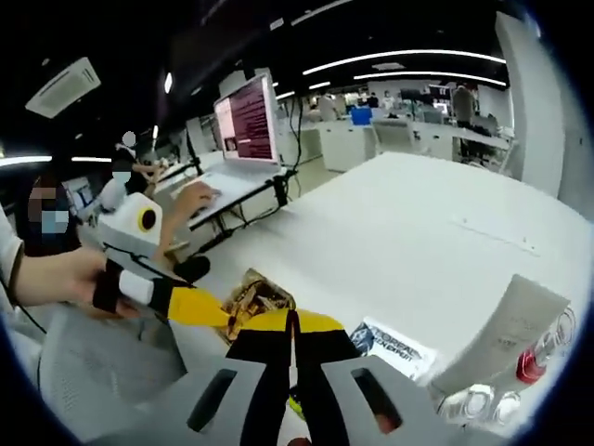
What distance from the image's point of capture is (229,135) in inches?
22.63

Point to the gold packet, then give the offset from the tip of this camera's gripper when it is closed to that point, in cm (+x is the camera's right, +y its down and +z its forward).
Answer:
(255,295), offset (-3.9, -0.4, 0.7)

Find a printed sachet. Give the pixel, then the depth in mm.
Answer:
(394, 342), 195 mm

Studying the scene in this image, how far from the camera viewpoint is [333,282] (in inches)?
12.46

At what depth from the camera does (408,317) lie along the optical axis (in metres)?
0.222

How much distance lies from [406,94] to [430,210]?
5270mm

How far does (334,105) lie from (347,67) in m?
1.872

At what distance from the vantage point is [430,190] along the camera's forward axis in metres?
0.514

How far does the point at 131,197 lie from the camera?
0.516ft

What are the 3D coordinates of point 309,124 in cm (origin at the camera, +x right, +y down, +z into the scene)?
(29.2, -183.2, 331.4)

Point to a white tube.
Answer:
[506, 334]

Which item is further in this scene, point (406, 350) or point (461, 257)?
point (461, 257)

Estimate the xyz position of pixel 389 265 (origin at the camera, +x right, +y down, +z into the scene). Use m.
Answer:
(0.171, 0.074, 0.317)

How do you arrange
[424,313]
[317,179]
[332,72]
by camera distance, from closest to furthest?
1. [424,313]
2. [317,179]
3. [332,72]

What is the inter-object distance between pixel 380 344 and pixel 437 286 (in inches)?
5.59

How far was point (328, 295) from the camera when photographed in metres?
0.297

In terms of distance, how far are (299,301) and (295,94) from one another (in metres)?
5.608

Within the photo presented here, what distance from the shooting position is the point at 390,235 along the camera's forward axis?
0.384 m

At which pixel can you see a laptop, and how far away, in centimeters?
(246,125), 48.1 centimeters

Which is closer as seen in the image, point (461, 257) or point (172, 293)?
point (172, 293)

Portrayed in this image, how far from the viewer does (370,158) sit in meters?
2.302
